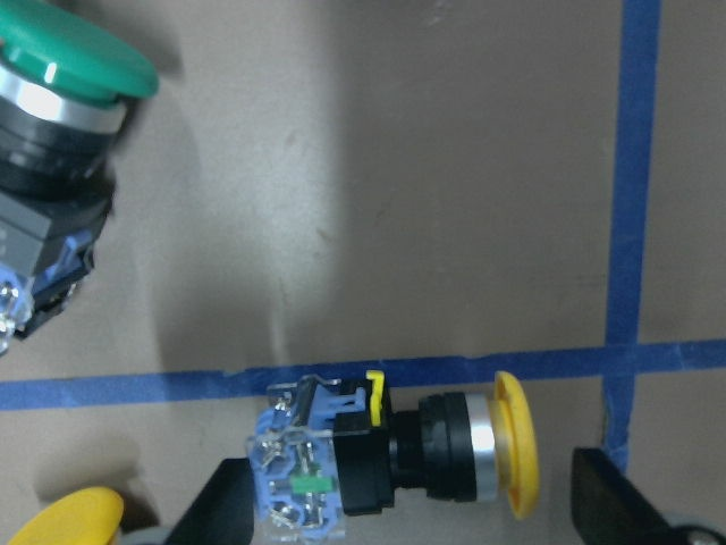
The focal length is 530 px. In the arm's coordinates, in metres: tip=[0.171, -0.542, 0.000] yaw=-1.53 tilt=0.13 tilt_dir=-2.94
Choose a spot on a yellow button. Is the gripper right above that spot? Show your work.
Yellow button: pixel (397, 460)
Going straight down, the gripper lands at: (403, 444)
Offset right in the picture ≈ -0.003 m
Offset up in the picture ≈ 0.014 m, after correcting for the viewing angle (in raw pixels, the point is below the landing spot)
Picture right, in the arm's axes = (cos(yaw), sin(yaw)) = (cos(-1.53), sin(-1.53)) = (0.041, -0.999)
Picture up, in the arm's axes = (-sin(yaw), cos(yaw)) = (0.999, 0.041)
Move = offset right * picture right + offset up * picture up = -0.003 * (0.041, -0.999) + 0.014 * (0.999, 0.041) = (0.014, 0.004) m
New position = tip + move = (0.171, -0.542) + (0.014, 0.004) = (0.185, -0.538) m
Distance to move = sqrt(0.014^2 + 0.004^2) = 0.015 m
Lined up (within 0.02 m)? 0.015 < 0.02, so yes
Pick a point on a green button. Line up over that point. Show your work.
Green button: pixel (56, 80)
Going straight down, the gripper lands at: (403, 444)
Offset right in the picture ≈ -0.075 m
Offset up in the picture ≈ 0.109 m
Picture right, in the arm's axes = (cos(yaw), sin(yaw)) = (cos(-1.53), sin(-1.53)) = (0.041, -0.999)
Picture up, in the arm's axes = (-sin(yaw), cos(yaw)) = (0.999, 0.041)
Move = offset right * picture right + offset up * picture up = -0.075 * (0.041, -0.999) + 0.109 * (0.999, 0.041) = (0.106, 0.079) m
New position = tip + move = (0.171, -0.542) + (0.106, 0.079) = (0.277, -0.463) m
Distance to move = sqrt(0.106^2 + 0.079^2) = 0.132 m
Lined up to begin with (within 0.02 m)? 0.132 >= 0.02, so no
